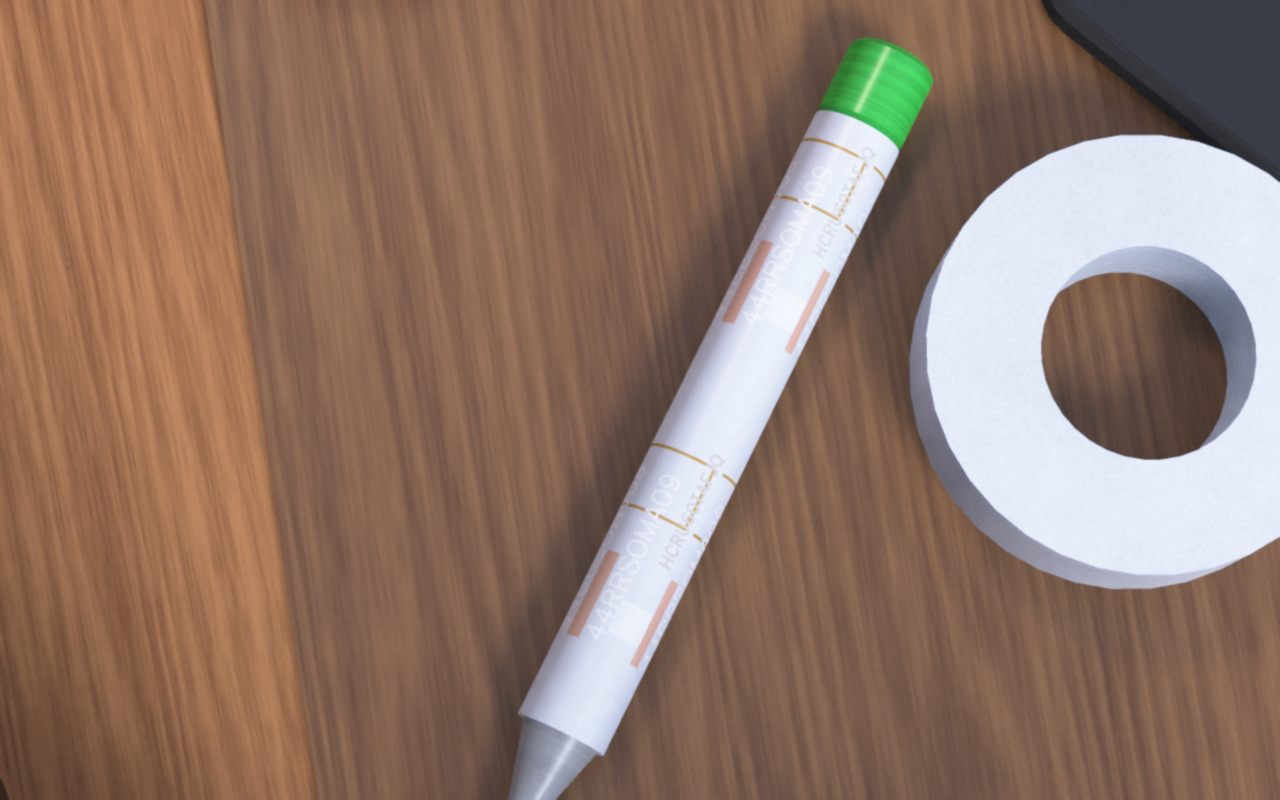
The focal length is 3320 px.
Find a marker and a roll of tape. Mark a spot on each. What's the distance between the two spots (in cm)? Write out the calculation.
Marker: at (717, 416), depth ≈ 48.8 cm
Roll of tape: at (1008, 403), depth ≈ 48.6 cm
Offset across the image ≈ 4.3 cm
Depth offset = 48.8 − 48.6 = 0.2 cm
Straight-line distance = √(offset across the image² + depth offset²) = √(4.3² + 0.2²) = 4.3 cm
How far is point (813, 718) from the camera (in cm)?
49.6
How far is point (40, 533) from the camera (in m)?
0.496
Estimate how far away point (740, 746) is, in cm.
49.5
